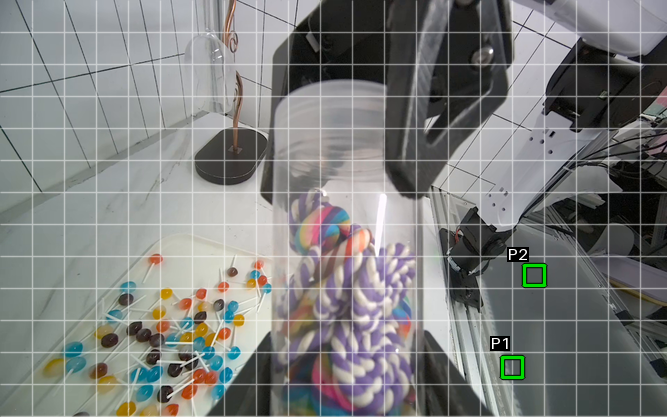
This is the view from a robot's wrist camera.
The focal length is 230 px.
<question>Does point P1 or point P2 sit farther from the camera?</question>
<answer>point P2</answer>
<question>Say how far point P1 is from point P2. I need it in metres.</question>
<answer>0.310 m</answer>
